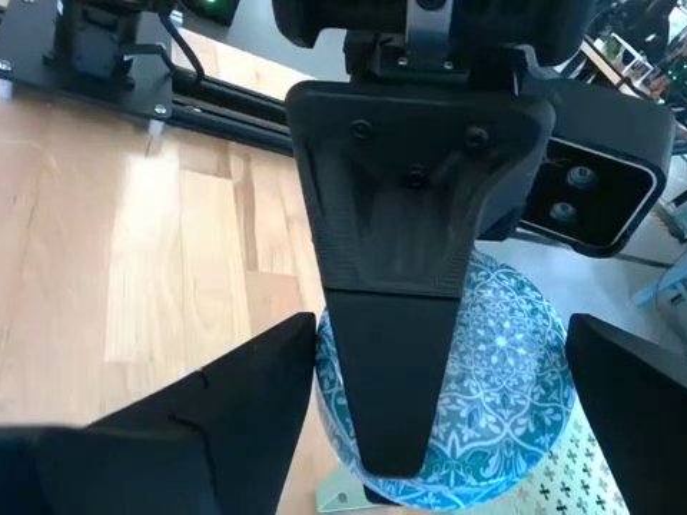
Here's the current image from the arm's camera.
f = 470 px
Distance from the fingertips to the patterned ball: 0.02 metres.
